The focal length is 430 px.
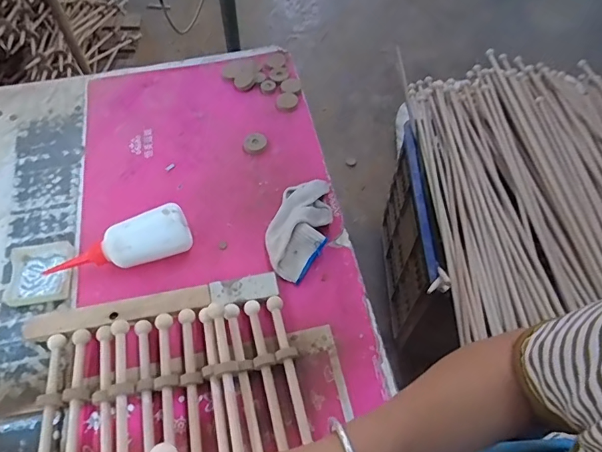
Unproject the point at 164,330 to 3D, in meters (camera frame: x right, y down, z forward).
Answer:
(-0.153, 0.117, 0.486)

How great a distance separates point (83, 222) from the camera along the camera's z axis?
589 mm

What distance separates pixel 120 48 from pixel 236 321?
145.0 cm

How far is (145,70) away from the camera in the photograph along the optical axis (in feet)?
2.47

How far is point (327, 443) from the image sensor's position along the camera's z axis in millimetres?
317

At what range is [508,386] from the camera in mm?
356

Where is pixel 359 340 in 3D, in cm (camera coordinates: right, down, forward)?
(6.8, 13.2, 50.2)

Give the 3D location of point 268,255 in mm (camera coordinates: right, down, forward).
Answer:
(-42, 37, 558)

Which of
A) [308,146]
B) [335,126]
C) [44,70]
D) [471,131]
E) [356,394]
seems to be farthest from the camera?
[335,126]

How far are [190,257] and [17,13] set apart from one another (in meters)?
0.97

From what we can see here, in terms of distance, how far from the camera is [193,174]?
63.5 centimetres

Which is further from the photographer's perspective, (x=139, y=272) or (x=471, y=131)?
(x=471, y=131)

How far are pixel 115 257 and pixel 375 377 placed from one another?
335 mm

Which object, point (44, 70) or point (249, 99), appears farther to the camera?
point (44, 70)

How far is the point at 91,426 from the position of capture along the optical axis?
45.7 centimetres

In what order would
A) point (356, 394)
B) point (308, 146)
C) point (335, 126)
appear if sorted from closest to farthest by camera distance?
point (356, 394), point (308, 146), point (335, 126)

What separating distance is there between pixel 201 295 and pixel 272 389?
139 millimetres

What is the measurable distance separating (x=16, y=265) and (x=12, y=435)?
0.20 m

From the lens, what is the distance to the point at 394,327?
114.6 cm

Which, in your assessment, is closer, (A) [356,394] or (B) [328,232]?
(A) [356,394]

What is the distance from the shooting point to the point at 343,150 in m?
1.48

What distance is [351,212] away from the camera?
130.4 cm

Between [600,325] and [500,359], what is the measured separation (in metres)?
0.11
